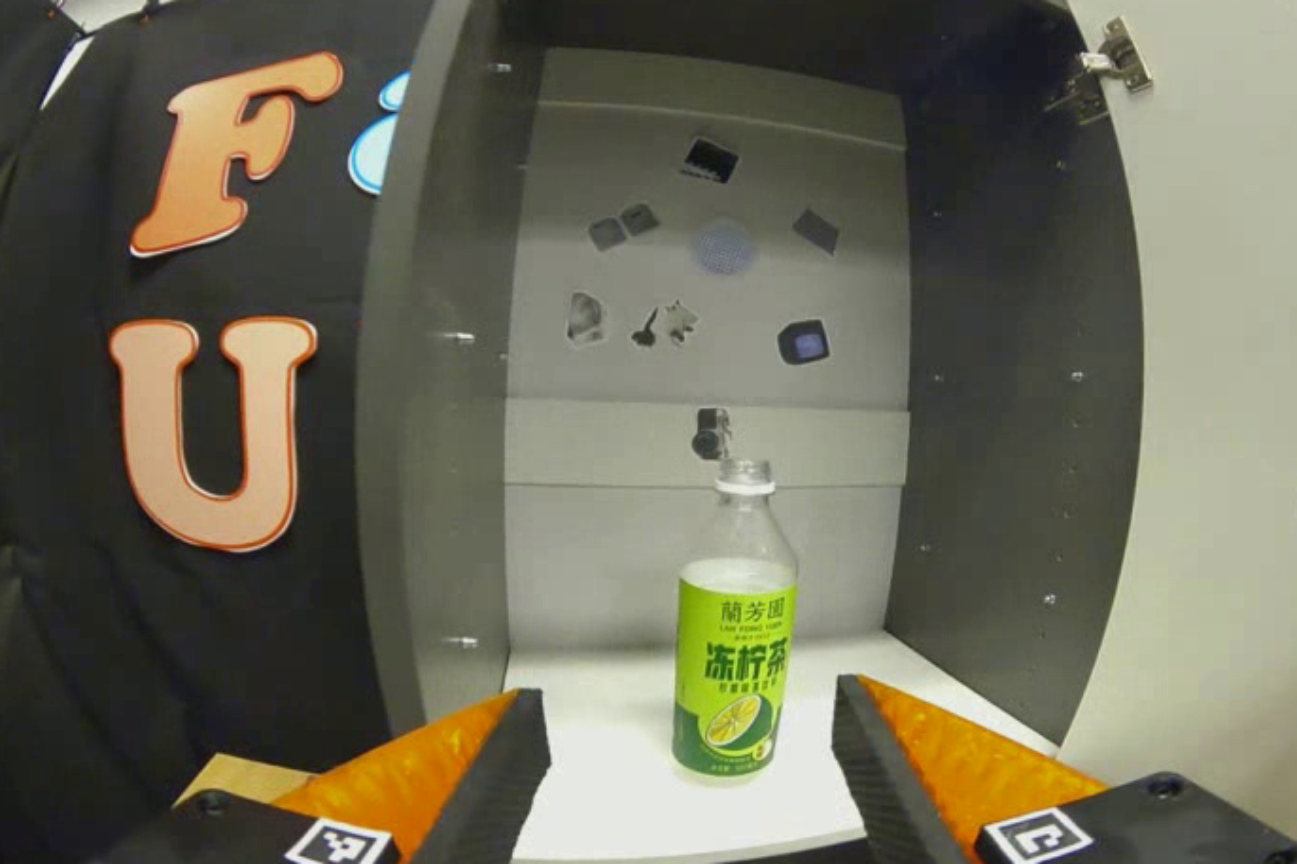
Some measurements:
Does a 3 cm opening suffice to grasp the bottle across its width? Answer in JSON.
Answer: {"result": true}
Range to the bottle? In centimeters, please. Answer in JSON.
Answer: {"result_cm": 8.0}
